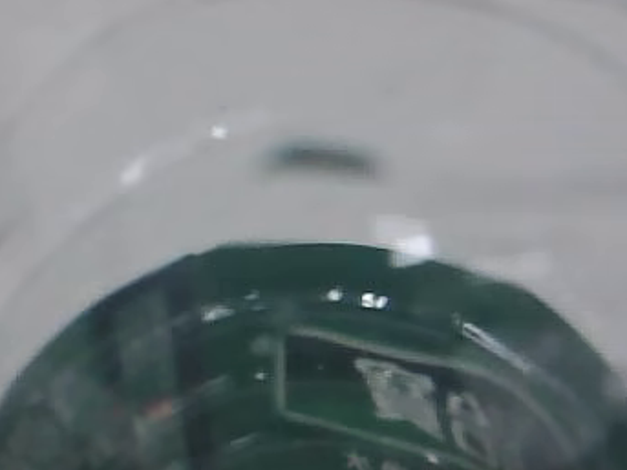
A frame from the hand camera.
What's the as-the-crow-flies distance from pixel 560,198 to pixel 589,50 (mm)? 95 millimeters
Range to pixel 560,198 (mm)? 251 millimeters
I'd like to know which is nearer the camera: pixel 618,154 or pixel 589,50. pixel 618,154
